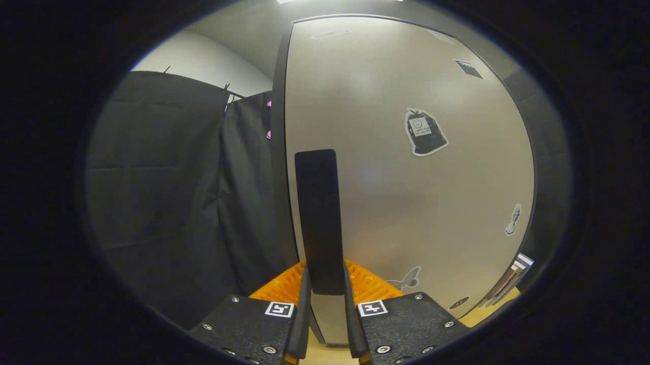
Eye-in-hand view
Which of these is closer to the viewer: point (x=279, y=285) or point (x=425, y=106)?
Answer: Point (x=279, y=285).
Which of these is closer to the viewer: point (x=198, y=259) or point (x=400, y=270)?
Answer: Point (x=400, y=270).
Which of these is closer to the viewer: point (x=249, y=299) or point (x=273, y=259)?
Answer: Point (x=249, y=299).
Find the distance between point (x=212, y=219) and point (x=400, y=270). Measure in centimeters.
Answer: 91.7 cm.
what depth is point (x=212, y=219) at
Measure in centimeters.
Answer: 71.8 cm.
